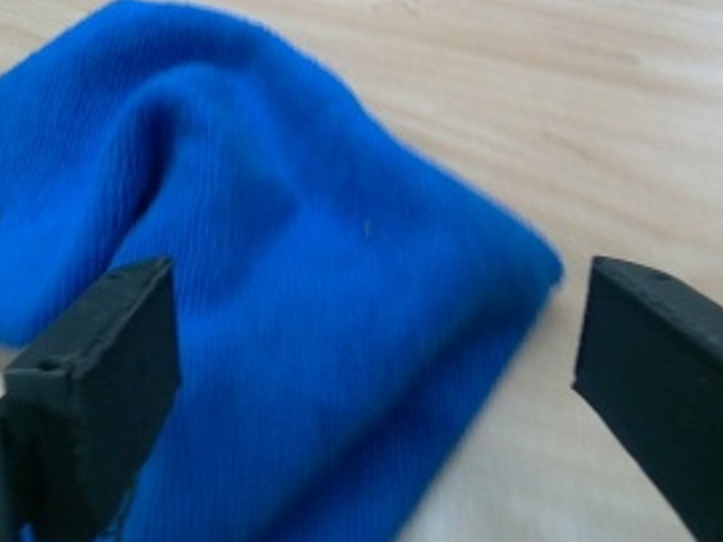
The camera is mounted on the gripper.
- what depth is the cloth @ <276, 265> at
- 16.5 cm.
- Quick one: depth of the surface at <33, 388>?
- 6.2 cm.
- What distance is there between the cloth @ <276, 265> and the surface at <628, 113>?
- 14.4 cm.
